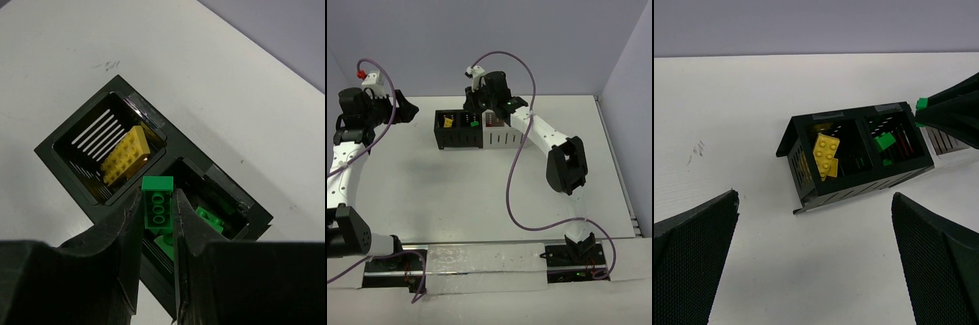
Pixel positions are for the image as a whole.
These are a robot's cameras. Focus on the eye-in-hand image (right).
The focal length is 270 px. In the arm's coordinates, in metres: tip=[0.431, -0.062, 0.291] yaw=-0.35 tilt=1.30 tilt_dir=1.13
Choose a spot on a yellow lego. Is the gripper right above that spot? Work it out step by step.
Yellow lego: at (826, 155)
Spot straight below the gripper: (762, 246)
Offset right in the image ≈ 0.069 m
Offset up in the image ≈ 0.120 m
Image right, in the arm's axes = (cos(yaw), sin(yaw)) = (cos(-0.35), sin(-0.35)) = (0.939, -0.343)
Image up, in the arm's axes = (-sin(yaw), cos(yaw)) = (0.343, 0.939)
Move = offset right × image right + offset up × image up = 0.069 × (0.939, -0.343) + 0.120 × (0.343, 0.939) = (0.106, 0.089) m
Goal = tip + move = (0.431, -0.062) + (0.106, 0.089) = (0.537, 0.027) m
Length of the move = √(0.106² + 0.089²) = 0.138 m
Lined up (within 0.02 m)? 0.138 ≥ 0.02, so no
